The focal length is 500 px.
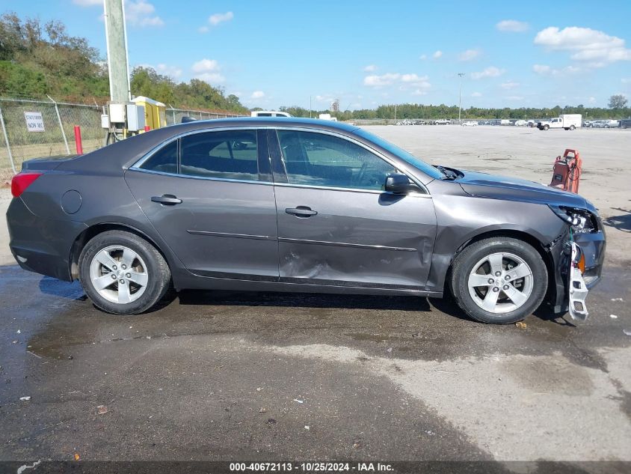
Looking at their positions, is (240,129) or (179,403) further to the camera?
(240,129)

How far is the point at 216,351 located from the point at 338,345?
0.95 meters

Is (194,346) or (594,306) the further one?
(594,306)

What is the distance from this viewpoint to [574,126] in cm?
7316

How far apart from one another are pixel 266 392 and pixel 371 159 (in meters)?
2.11

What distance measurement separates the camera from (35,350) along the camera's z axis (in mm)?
3910

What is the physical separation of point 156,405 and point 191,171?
2045 mm

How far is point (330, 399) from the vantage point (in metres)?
3.21

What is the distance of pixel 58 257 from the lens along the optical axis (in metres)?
4.49

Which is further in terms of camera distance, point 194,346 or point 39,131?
point 39,131

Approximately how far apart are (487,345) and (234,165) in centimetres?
257

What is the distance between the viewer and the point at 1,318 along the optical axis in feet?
14.8

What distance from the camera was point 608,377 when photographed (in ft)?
11.4

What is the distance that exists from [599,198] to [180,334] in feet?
32.6

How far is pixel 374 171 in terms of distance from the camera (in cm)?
427

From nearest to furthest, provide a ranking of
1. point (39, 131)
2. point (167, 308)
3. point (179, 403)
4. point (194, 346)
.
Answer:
point (179, 403) < point (194, 346) < point (167, 308) < point (39, 131)

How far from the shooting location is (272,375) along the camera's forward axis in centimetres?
351

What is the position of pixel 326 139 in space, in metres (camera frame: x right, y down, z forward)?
(0.09, -0.85, 4.40)

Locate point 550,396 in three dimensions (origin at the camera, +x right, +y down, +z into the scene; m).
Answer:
(1.52, 1.03, 3.24)

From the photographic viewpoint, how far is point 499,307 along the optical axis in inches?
170

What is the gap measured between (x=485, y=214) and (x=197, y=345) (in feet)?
8.41

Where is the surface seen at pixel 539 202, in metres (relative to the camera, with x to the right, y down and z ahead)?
(1.89, -0.29, 4.24)

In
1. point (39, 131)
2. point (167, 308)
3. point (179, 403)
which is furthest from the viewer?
point (39, 131)
